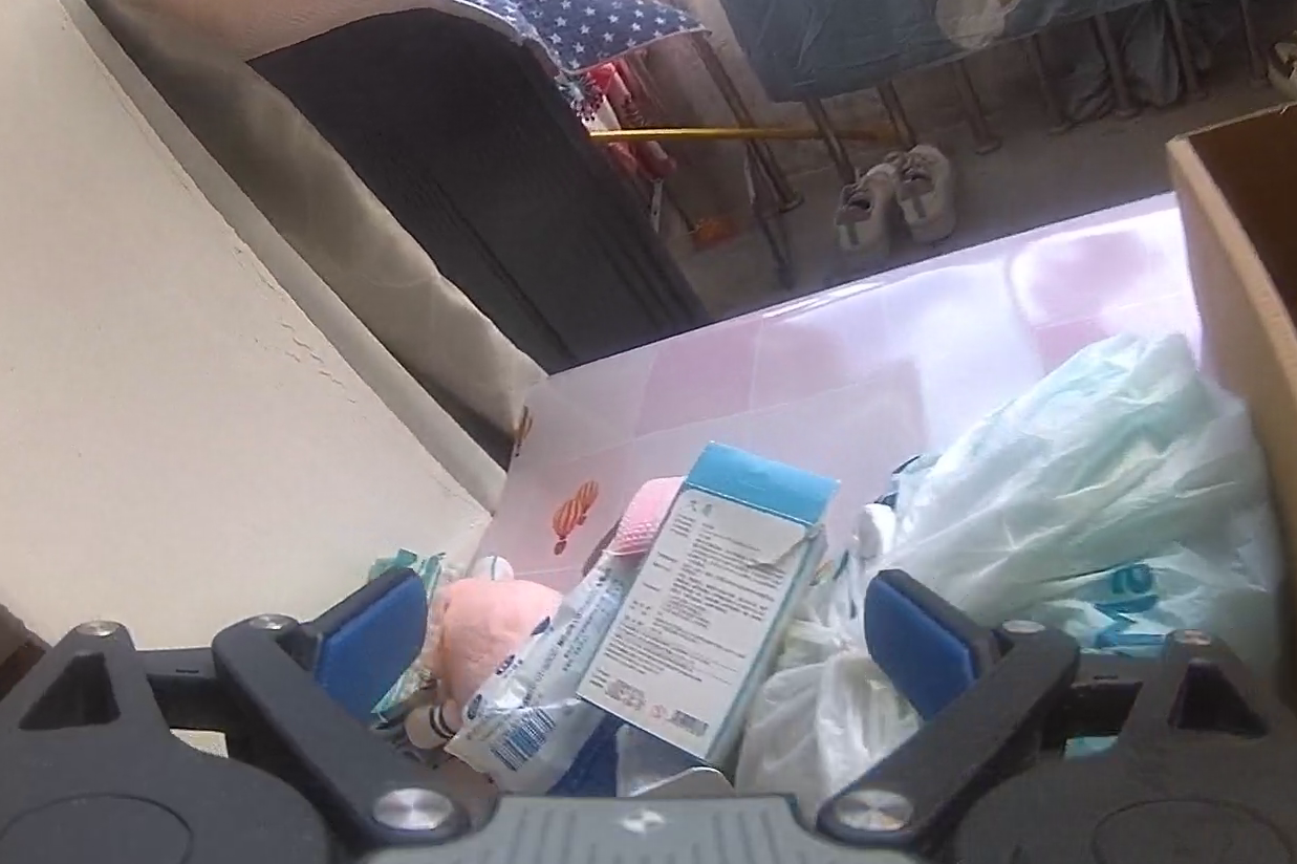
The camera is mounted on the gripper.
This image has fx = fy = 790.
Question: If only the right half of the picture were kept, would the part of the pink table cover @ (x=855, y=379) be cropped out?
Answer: No.

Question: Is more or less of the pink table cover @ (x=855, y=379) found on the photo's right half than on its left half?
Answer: More.

